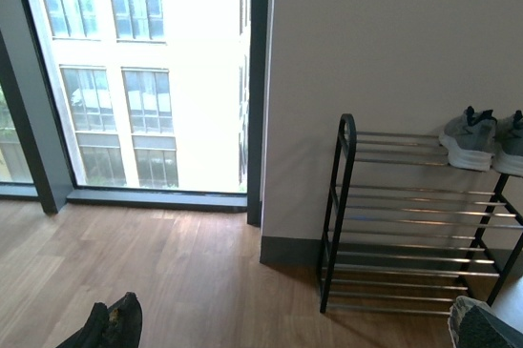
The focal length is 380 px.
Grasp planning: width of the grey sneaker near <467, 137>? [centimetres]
11.1 centimetres
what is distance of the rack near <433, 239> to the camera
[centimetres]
109.4 centimetres
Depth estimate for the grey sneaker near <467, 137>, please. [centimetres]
80.7 centimetres
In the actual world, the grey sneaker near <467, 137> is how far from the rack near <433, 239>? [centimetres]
37.2 centimetres
